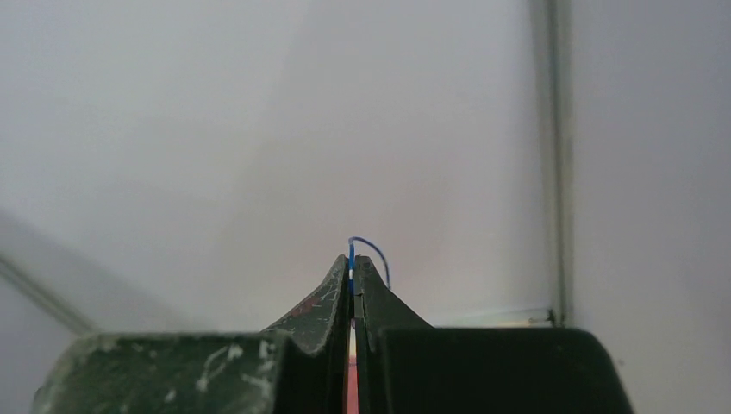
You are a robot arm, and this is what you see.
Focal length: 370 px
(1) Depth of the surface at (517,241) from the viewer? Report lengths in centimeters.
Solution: 69.1 centimeters.
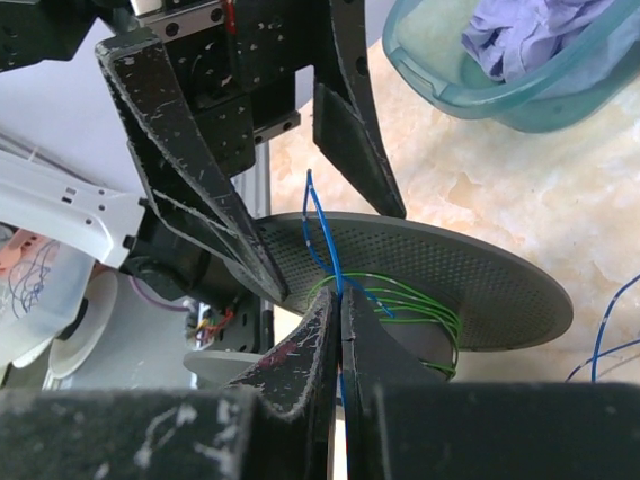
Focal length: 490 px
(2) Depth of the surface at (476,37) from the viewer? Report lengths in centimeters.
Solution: 45.6 centimeters.
